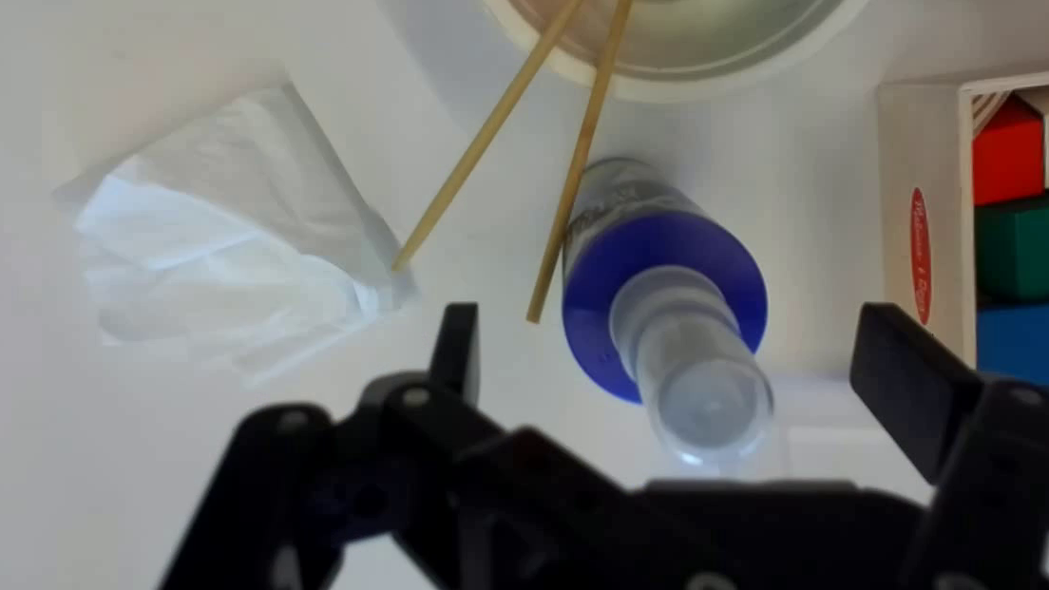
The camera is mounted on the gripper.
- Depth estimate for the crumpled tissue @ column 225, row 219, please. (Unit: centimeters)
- Approximately 28.6 centimeters.
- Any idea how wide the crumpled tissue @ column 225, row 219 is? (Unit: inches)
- Approximately 5.2 inches.
